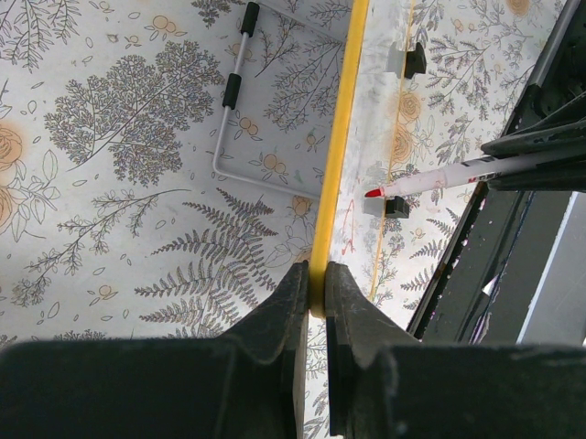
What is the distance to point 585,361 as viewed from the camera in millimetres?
32

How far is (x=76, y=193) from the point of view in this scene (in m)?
0.283

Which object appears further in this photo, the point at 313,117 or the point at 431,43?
the point at 431,43

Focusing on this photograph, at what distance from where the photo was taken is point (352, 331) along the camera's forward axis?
0.266 ft

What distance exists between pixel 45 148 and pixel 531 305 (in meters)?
0.486

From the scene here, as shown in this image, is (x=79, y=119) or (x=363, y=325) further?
(x=79, y=119)

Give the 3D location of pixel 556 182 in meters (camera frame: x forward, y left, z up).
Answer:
(0.150, -0.107, 0.015)

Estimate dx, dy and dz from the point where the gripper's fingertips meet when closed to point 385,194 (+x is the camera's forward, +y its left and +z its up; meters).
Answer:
(0.025, -0.030, 0.032)

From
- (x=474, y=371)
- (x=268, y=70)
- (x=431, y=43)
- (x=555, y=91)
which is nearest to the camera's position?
(x=474, y=371)

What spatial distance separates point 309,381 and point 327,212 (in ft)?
0.188

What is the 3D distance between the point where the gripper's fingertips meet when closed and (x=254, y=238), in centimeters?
18.0

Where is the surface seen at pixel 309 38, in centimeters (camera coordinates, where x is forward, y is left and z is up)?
(34.8, -1.5, 16.0)

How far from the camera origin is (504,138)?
0.163 m

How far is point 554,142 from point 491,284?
0.994ft

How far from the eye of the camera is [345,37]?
14.22 inches

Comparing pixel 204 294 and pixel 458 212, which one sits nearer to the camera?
pixel 204 294

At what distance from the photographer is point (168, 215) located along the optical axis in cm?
30.2

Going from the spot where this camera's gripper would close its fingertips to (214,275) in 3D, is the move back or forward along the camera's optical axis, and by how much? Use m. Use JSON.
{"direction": "forward", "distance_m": 0.163}

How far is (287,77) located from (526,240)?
321 millimetres

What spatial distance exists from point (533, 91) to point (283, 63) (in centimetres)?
31.2

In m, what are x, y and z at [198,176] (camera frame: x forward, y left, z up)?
(0.311, 0.072, 0.033)

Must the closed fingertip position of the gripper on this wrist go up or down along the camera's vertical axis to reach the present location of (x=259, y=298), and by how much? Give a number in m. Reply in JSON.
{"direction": "down", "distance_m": 0.044}

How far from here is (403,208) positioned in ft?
1.135

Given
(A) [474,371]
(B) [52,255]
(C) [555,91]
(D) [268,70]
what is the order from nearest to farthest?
(A) [474,371], (B) [52,255], (D) [268,70], (C) [555,91]

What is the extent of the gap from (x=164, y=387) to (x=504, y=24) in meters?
0.536

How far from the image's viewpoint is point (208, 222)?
31.2cm

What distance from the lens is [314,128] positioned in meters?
0.346
